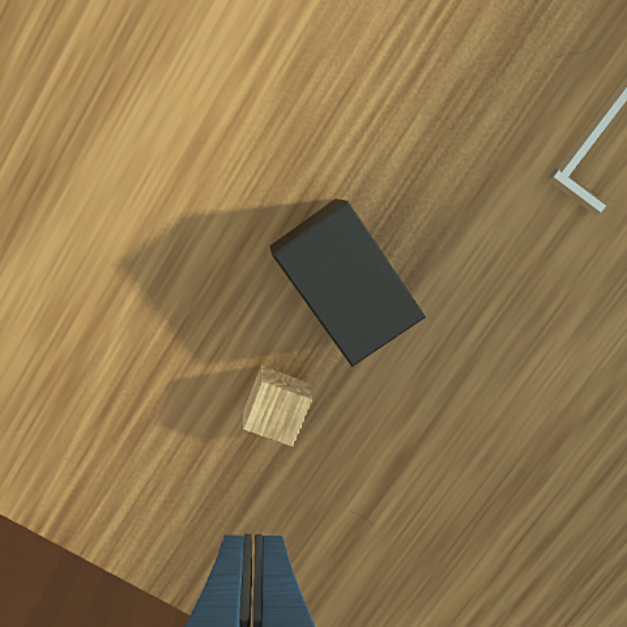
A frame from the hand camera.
The left-right offset of the cube at (277, 406) with respect to the end effector is 0.009 metres to the right.
Relative to the end effector, the block at (346, 281) falls on the right.
Weighing the hex key against point (503, 385), the one closer to the hand is point (503, 385).
In gripper coordinates, the offset from the fingertips to point (406, 48) is 0.071 metres to the right, 0.162 metres up and 0.164 metres forward.
To bring the tool in line with point (584, 574), nudge it right.
To be level with the cube at (277, 406), the gripper must still advance 0.136 metres.
